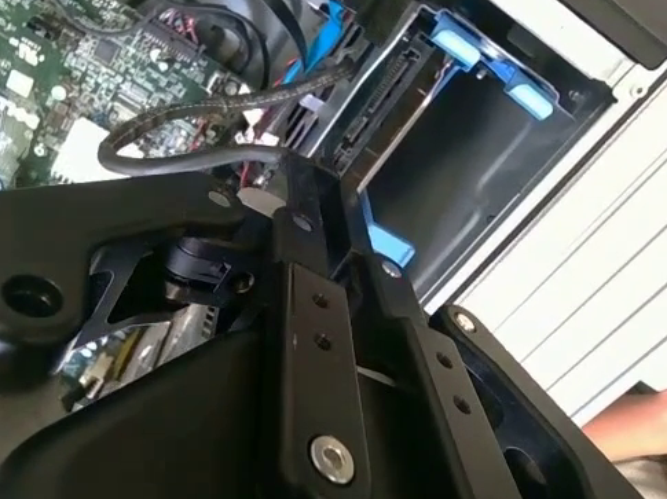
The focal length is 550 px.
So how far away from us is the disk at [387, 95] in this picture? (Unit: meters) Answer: 0.189 m
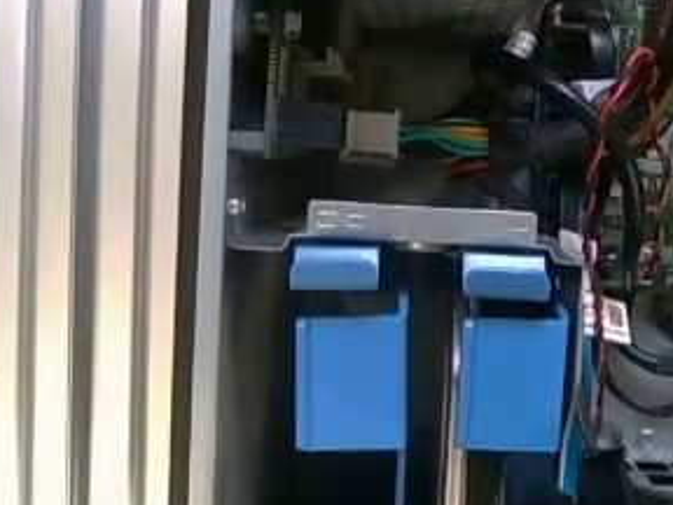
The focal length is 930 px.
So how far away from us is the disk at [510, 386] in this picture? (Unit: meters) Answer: 0.178 m
